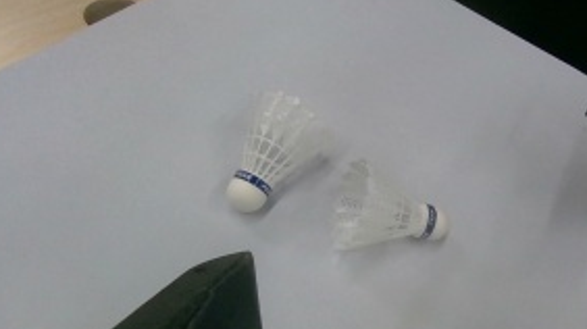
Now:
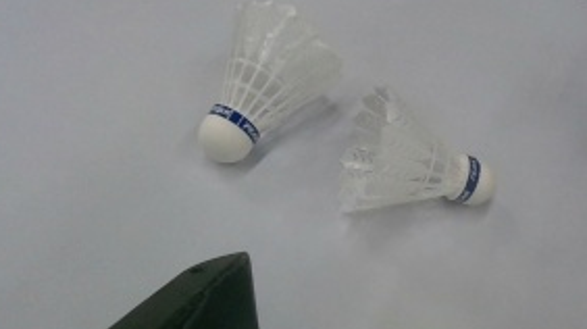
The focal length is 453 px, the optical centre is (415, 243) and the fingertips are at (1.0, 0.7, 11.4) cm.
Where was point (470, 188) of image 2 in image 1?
[429, 231]
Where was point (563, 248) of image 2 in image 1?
[500, 272]
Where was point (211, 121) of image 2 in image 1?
[235, 183]
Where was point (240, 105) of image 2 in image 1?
[257, 170]
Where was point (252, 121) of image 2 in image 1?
[267, 182]
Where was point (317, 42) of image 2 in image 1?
[315, 122]
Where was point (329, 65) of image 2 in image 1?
[324, 137]
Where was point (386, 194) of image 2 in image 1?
[367, 235]
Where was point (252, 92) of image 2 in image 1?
[267, 161]
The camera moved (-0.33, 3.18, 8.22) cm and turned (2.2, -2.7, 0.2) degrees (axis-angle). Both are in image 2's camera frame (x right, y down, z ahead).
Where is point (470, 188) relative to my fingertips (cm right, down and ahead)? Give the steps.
Same point in image 1: (429, 231)
Lens distortion: small
Corrected for the turn = (429, 231) rotated by (-2.2, 2.7, -0.2) degrees = (450, 248)
Shift in y = 248 − 188 = 60 px
Pixels from centre = 248 − 243 = 5 px
Depth = (focal length × move down − pixels from centre × move ahead) ÷ shift = (453 × 3.18 − 5 × 8.22) ÷ 60 = (1440.54 − 41.1) ÷ 60 = 1399.44 ÷ 60 = 23.3 cm
Right of the camera = (x − centre x) × depth ÷ focal length = (470 − 415) × 23.3 ÷ 453 = 2.8 cm
Down from the camera = (y − centre y) × depth ÷ focal length = (188 − 243) × 23.3 ÷ 453 = -2.8 cm
From the fingertips = (right, down, depth) − fingertips = (2.8, -2.8, 23.3) − (1.0, 0.7, 11.4) = (1.8, -3.5, 11.9) cm
If I closed now, would that point be between the fingertips? no
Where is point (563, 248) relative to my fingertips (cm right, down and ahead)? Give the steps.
Same point in image 1: (500, 272)
Lens distortion: small
Corrected for the turn = (500, 272) rotated by (-2.2, 2.7, -0.2) degrees = (523, 290)
Shift in y = 290 − 248 = 42 px
Pixels from centre = 290 − 243 = 47 px
Depth = (focal length × move down − pixels from centre × move ahead) ÷ shift = (453 × 3.18 − 47 × 8.22) ÷ 42 = (1440.54 − 386.34) ÷ 42 = 1054.2 ÷ 42 = 25.1 cm
Right of the camera = (x − centre x) × depth ÷ focal length = (563 − 415) × 25.1 ÷ 453 = 8.2 cm
Down from the camera = (y − centre y) × depth ÷ focal length = (248 − 243) × 25.1 ÷ 453 = 0.3 cm
From the fingertips = (right, down, depth) − fingertips = (8.2, 0.3, 25.1) − (1.0, 0.7, 11.4) = (7.2, -0.4, 13.7) cm
If I closed now, would that point be between the fingertips? no
